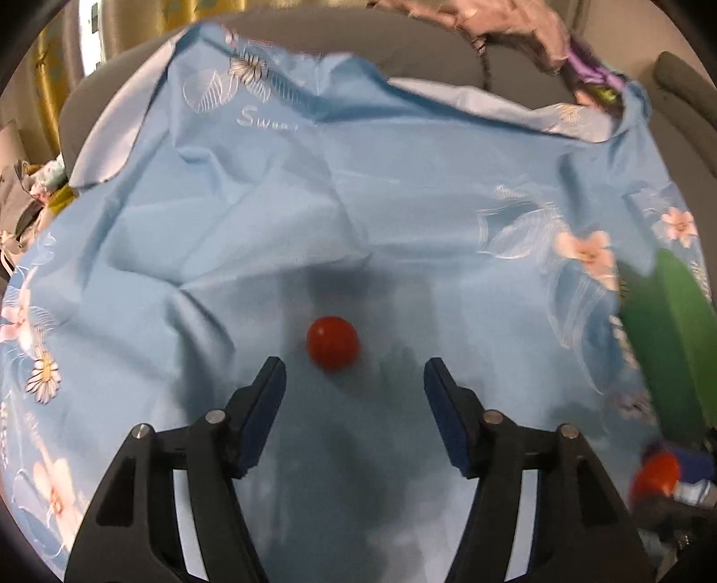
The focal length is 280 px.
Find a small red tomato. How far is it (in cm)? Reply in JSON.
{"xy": [333, 342], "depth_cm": 13.4}
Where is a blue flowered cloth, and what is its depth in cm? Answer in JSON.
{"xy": [313, 202], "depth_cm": 17.5}
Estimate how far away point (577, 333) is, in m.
0.161
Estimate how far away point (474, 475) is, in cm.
6.3
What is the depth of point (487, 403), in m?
0.137
